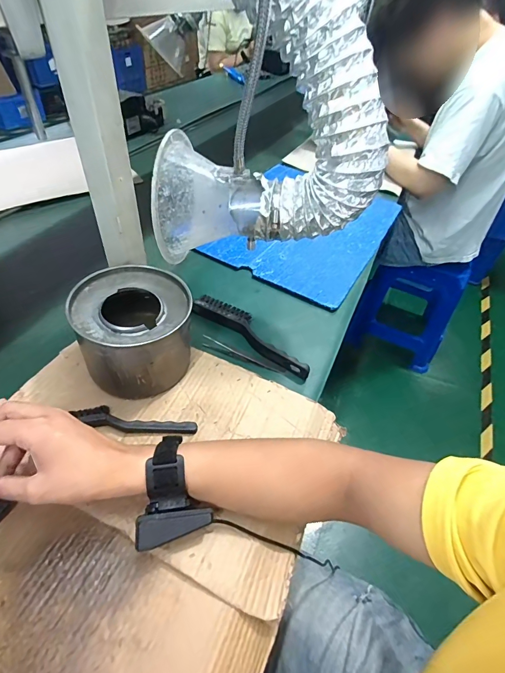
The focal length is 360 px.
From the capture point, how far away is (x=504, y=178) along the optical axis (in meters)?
1.047

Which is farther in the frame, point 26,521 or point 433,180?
point 433,180

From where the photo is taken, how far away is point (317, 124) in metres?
0.395

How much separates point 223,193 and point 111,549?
423 millimetres

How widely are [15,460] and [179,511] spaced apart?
0.167 meters

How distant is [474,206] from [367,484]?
1.069 m

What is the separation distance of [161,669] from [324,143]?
20.71 inches

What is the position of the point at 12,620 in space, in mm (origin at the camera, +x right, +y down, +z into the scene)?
(-205, 244, 304)

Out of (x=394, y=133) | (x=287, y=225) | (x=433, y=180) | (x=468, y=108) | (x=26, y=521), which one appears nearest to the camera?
(x=26, y=521)

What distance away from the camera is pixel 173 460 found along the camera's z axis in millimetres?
331

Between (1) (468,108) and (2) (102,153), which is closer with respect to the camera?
(2) (102,153)

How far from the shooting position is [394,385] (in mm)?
1428

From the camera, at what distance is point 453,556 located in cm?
25.9

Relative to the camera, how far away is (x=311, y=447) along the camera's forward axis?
35.4cm

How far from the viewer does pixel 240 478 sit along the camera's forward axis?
1.128ft

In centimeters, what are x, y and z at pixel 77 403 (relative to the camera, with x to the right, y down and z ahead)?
(-21.8, 8.4, 44.2)

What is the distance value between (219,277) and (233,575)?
1.500 ft

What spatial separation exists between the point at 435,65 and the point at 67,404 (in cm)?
141.3

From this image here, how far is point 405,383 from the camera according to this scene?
1.437 m

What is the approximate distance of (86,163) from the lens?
0.395 m

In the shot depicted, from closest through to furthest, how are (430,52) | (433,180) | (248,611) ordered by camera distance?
(248,611) < (433,180) < (430,52)

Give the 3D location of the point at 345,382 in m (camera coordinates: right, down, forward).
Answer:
(0.365, 0.181, 1.390)

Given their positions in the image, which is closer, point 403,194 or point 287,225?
point 287,225
